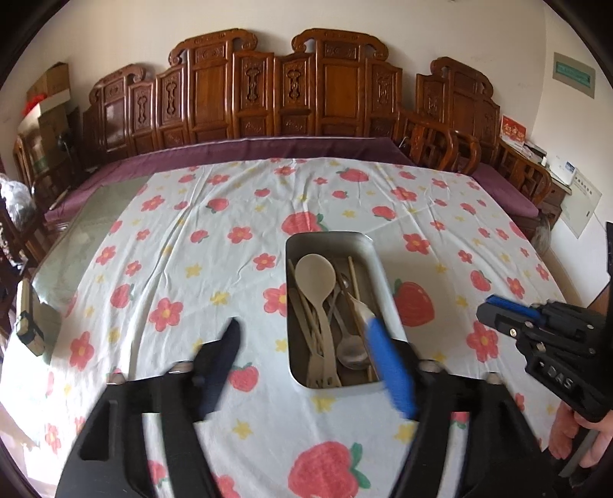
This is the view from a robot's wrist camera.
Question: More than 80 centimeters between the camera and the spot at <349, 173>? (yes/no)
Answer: no

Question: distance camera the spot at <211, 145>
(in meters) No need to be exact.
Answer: The distance between the lens and the spot at <211, 145> is 1.04 meters.

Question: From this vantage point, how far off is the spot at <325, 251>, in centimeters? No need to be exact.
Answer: The estimated depth of the spot at <325, 251> from the camera is 35 centimeters.

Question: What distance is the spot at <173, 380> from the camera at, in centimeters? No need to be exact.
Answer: The spot at <173, 380> has a depth from the camera of 7 centimeters.

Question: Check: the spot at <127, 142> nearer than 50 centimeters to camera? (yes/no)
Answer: no

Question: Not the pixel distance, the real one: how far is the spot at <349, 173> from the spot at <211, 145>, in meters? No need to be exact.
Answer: distance from the spot at <349, 173> to the spot at <211, 145> is roughly 0.84 meters

